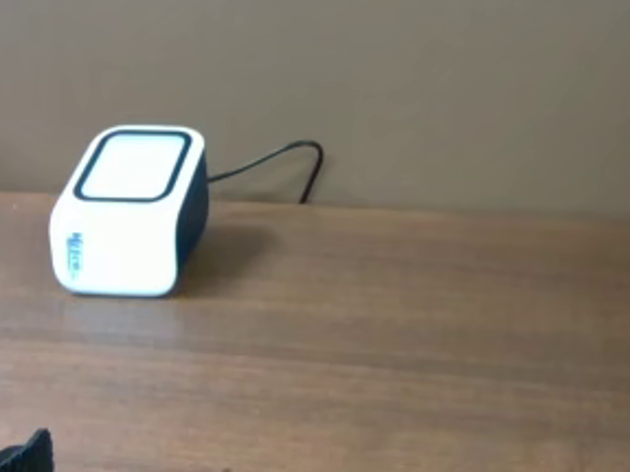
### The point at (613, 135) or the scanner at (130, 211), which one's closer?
the scanner at (130, 211)

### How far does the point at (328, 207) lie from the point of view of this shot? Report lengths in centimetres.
roughly 64.4 centimetres

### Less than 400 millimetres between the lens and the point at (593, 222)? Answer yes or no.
no

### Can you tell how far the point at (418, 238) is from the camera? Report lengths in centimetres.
roughly 58.3 centimetres

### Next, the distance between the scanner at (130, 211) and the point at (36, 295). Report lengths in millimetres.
roughly 94 millimetres

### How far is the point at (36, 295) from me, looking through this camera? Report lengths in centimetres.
roughly 52.4 centimetres

